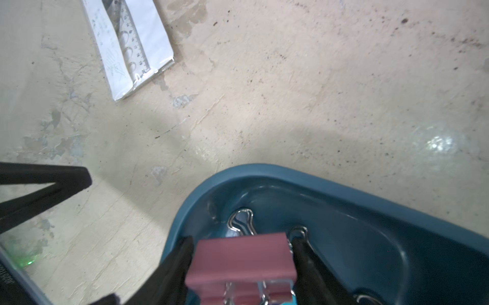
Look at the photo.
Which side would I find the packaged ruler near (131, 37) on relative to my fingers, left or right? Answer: Left, that's it.
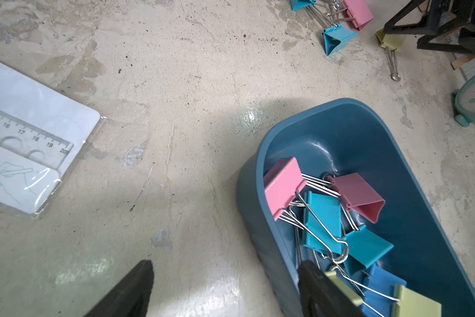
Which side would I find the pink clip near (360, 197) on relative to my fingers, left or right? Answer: Right, that's it.
